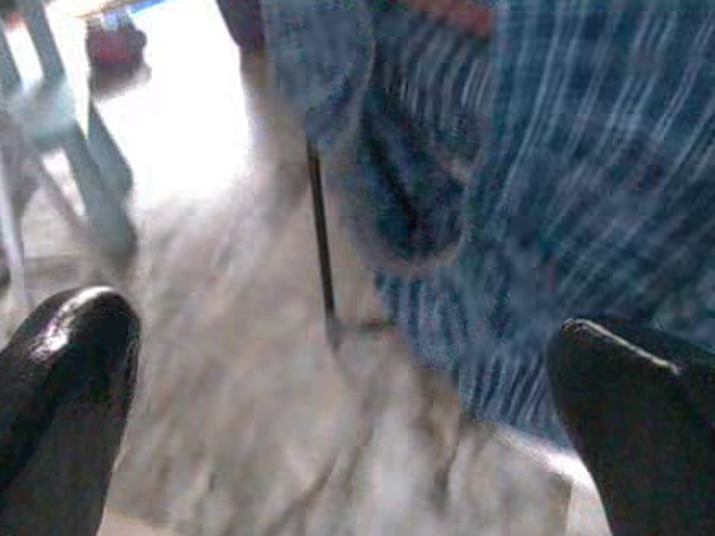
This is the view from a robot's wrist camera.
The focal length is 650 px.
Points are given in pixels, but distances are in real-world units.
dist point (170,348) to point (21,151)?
Roughly 38.8 cm.

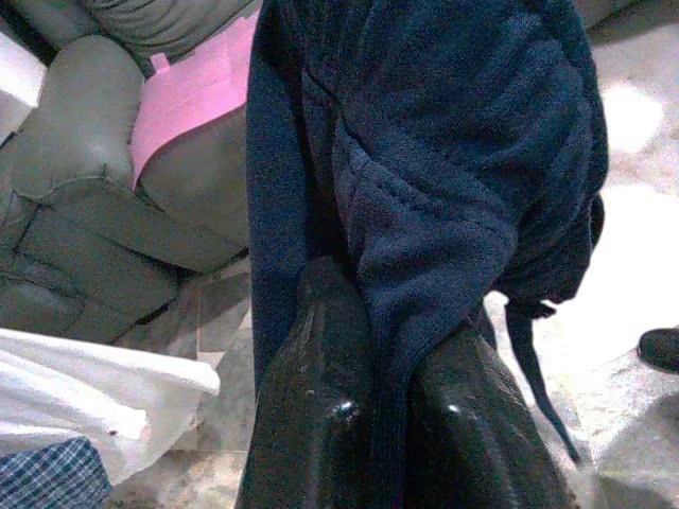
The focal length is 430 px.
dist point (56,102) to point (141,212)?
Roughly 31.0 cm.

